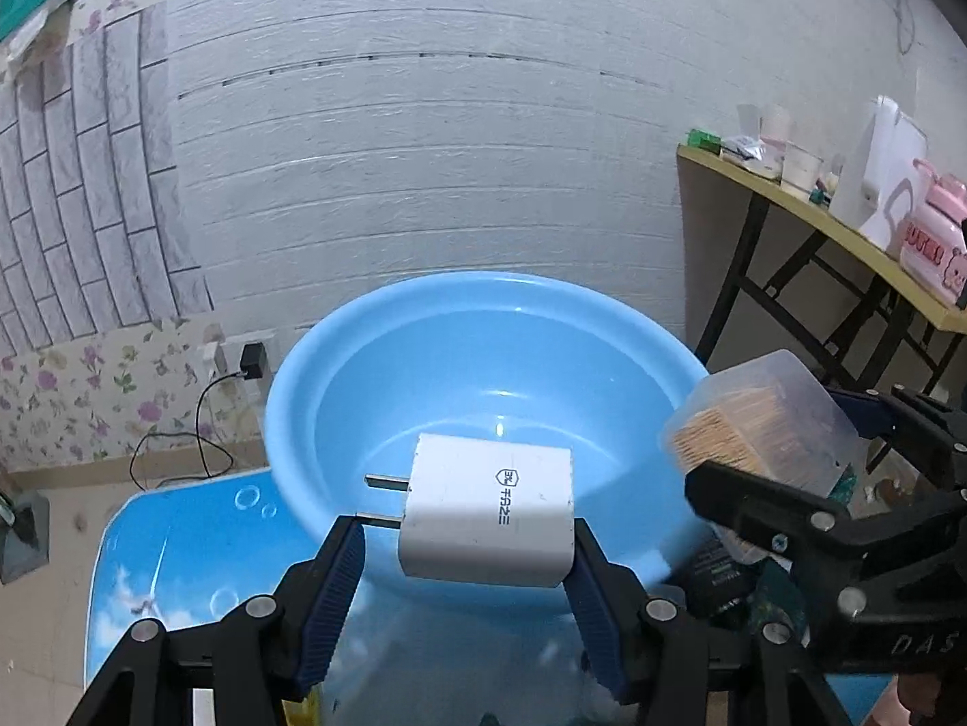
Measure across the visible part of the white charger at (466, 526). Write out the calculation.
True size ≈ 3.9 cm
Endpoints: (461, 581), (476, 440)
Size in the image = √((476 - 461)² + (581 - 440)²) = 142 px
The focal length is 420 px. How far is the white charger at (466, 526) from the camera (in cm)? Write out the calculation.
Depth = focal length · true size / size in the image = 420 · 3.9 / 142 = 11.5 cm
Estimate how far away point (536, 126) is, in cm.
55.9
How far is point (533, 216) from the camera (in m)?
0.681
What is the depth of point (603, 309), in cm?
28.7
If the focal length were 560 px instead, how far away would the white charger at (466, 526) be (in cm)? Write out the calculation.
Depth = focal length · true size / size in the image = 560 · 3.9 / 142 = 15.4 cm
